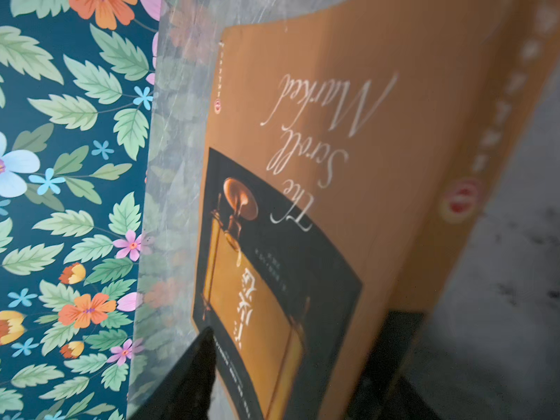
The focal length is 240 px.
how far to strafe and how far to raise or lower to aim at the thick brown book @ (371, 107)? right by 1.2 inches and up by 3.2 inches
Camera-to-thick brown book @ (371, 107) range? 3.0 inches
